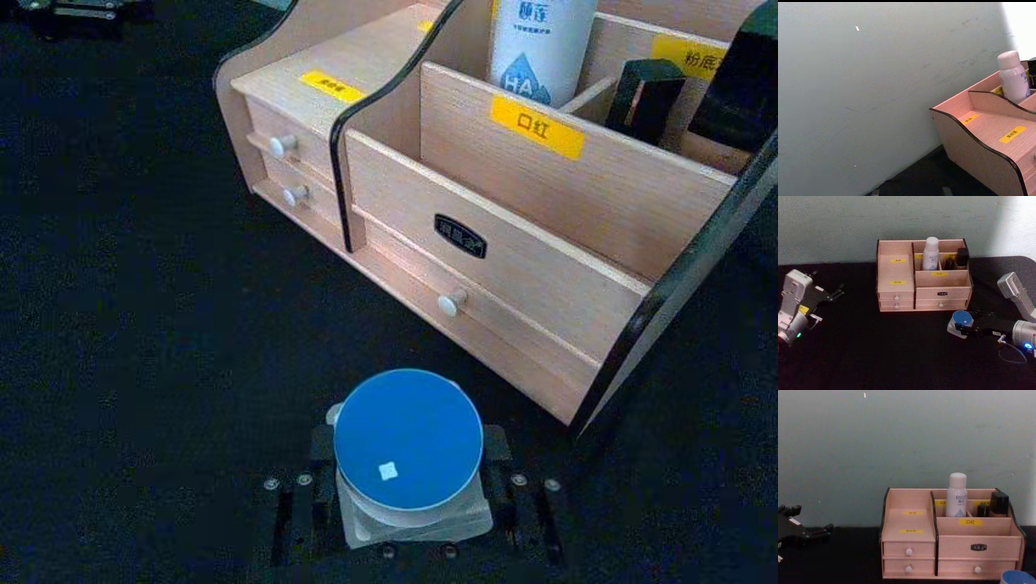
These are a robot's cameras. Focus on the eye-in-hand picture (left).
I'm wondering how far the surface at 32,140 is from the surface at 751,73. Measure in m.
0.520 m
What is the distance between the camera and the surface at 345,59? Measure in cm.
31.0 cm
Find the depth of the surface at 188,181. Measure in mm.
374 mm
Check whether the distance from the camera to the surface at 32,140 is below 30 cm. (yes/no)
no
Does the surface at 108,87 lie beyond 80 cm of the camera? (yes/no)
no
